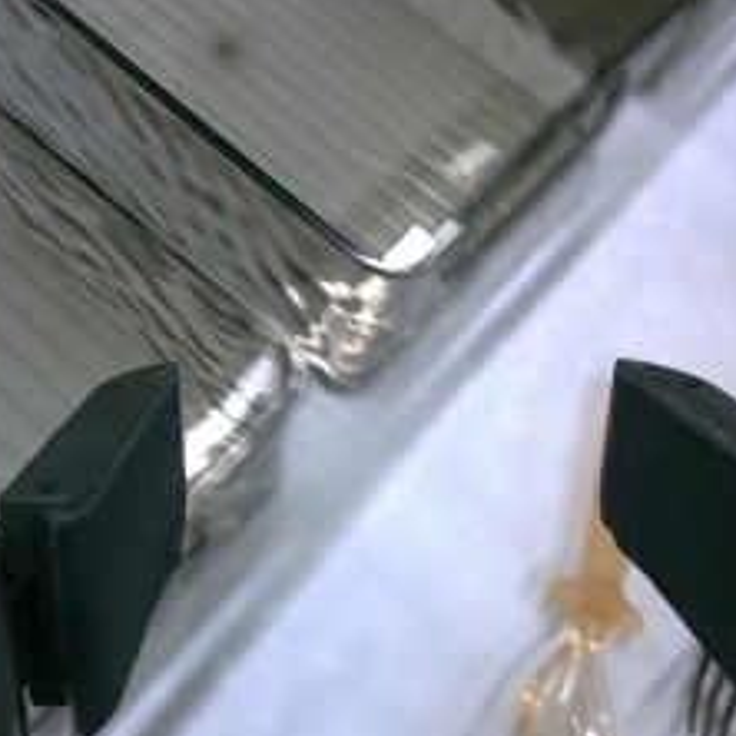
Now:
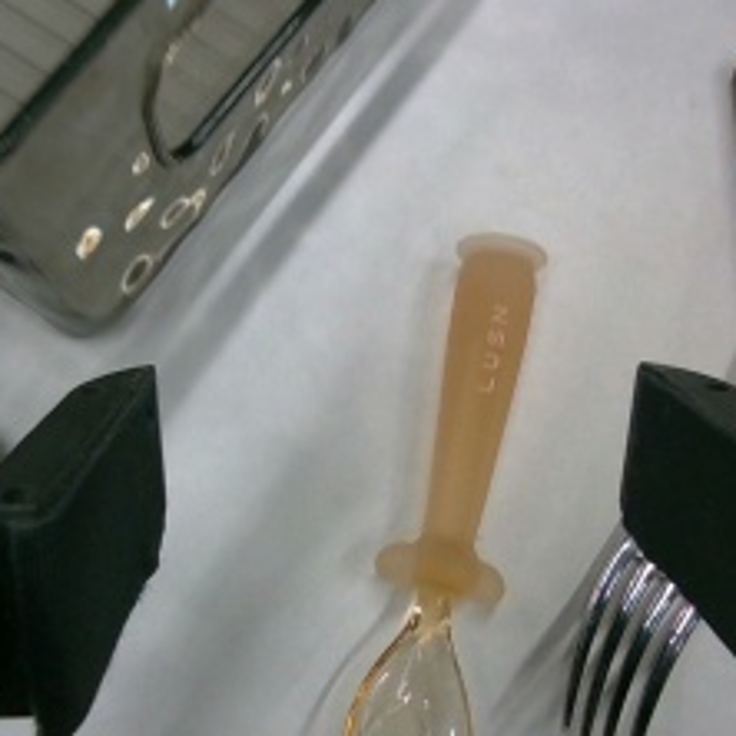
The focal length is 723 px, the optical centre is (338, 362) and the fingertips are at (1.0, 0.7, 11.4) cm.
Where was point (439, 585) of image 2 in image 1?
[594, 612]
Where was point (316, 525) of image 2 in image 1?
[500, 558]
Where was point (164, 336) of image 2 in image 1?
[395, 402]
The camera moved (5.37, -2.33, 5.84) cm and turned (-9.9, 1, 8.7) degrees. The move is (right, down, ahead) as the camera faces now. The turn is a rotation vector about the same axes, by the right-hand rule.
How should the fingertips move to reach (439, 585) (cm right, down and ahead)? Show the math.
Match in image 1: (594, 612)
Lens distortion: small
With the camera's turn undone = (594, 612) rotated by (9.9, -1, -8.7) degrees = (594, 440)
Shift in x = 594 − 439 = 155 px
Pixels from centre = 594 − 338 = 256 px
Depth = (focal length × move right − pixels from centre × move ahead) ÷ shift = (723 × 5.37 − 256 × 5.84) ÷ 155 = (3882.51 − 1495.04) ÷ 155 = 2387.47 ÷ 155 = 15.4 cm
Right of the camera = (x − centre x) × depth ÷ focal length = (439 − 338) × 15.4 ÷ 723 = 2.2 cm
Down from the camera = (y − centre y) × depth ÷ focal length = (585 − 362) × 15.4 ÷ 723 = 4.7 cm
Offset = (right, down, depth) − fingertips = (2.2, 4.7, 15.4) − (1.0, 0.7, 11.4) = (1.2, 4.0, 4.0) cm
If I closed now, would that point be between the fingertips? no
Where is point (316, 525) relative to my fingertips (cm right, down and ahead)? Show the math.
Match in image 1: (500, 558)
Lens distortion: small
With the camera's turn undone = (500, 558) rotated by (9.9, -1, -8.7) degrees = (500, 404)
Shift in x = 500 − 316 = 184 px
Pixels from centre = 500 − 338 = 162 px
Depth = (focal length × move right − pixels from centre × move ahead) ÷ shift = (723 × 5.37 − 162 × 5.84) ÷ 184 = (3882.51 − 946.08) ÷ 184 = 2936.43 ÷ 184 = 16.0 cm
Right of the camera = (x − centre x) × depth ÷ focal length = (316 − 338) × 16.0 ÷ 723 = -0.5 cm
Down from the camera = (y − centre y) × depth ÷ focal length = (525 − 362) × 16.0 ÷ 723 = 3.6 cm
Offset = (right, down, depth) − fingertips = (-0.5, 3.6, 16.0) − (1.0, 0.7, 11.4) = (-1.5, 2.9, 4.6) cm
If I closed now, would that point be between the fingertips? no
